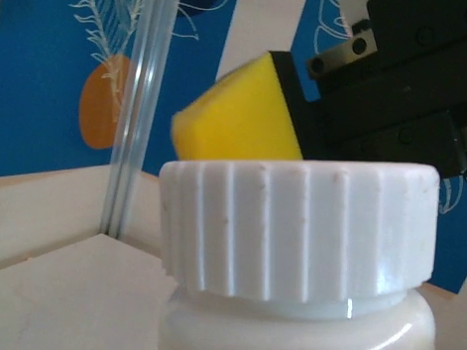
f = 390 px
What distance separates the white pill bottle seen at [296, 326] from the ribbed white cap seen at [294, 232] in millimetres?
13 mm or so.
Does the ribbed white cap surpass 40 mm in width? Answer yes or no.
no
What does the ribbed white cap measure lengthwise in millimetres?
41 mm.
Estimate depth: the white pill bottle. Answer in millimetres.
Roughly 51 mm from the viewpoint.
